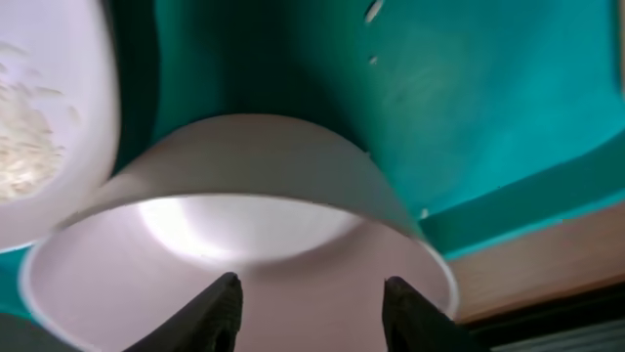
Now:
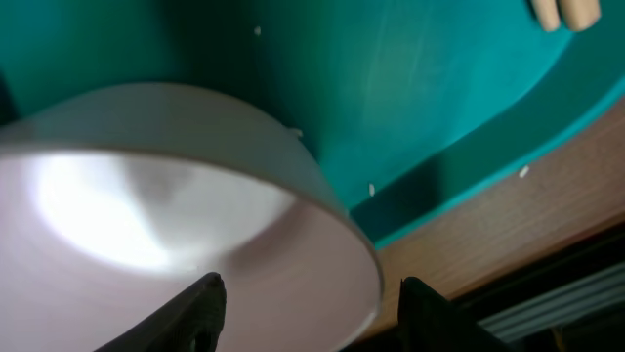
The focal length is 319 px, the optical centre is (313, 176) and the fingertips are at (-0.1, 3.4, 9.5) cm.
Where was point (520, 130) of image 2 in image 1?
[569, 187]
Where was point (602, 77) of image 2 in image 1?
out of view
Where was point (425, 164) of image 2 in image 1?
[475, 201]
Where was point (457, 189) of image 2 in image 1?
[487, 235]
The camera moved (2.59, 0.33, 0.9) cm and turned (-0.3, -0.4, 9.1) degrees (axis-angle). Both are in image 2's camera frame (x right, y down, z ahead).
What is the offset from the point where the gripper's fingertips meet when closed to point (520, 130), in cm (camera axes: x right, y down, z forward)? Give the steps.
Match in image 1: (569, 187)
Lens distortion: small
With the camera's turn undone = (569, 187) rotated by (0.3, 0.4, -9.1) degrees = (571, 144)
Shift in x = 571 - 520 = 51 px
Pixels from centre = 571 - 313 = 258 px
Depth = (focal length × move right - pixels from centre × move ahead) / shift = (319 × 2.59 - 258 × 0.9) / 51 = (826.21 - 232.2) / 51 = 594.01 / 51 = 11.6 cm
Right of the camera = (x - centre x) × depth / focal length = (520 - 313) × 11.6 / 319 = 7.5 cm
Down from the camera = (y - centre y) × depth / focal length = (130 - 176) × 11.6 / 319 = -1.7 cm
From the fingertips = (right, down, depth) - fingertips = (7.5, -1.7, 11.6) - (-0.1, 3.4, 9.5) = (7.6, -5.1, 2.1) cm
Between the fingers? no
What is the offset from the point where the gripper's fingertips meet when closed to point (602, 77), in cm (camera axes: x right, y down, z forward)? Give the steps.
Match in image 1: out of view, so can't triangulate
Depth by eye ≈ 9.2 cm
Right of the camera = (x - centre x) × depth / focal length = (602 - 313) × 9.2 / 319 = 8.3 cm
Down from the camera = (y - centre y) × depth / focal length = (77 - 176) × 9.2 / 319 = -2.9 cm
From the fingertips = (right, down, depth) - fingertips = (8.3, -2.9, 9.2) - (-0.1, 3.4, 9.5) = (8.4, -6.3, -0.3) cm
Between the fingers? no
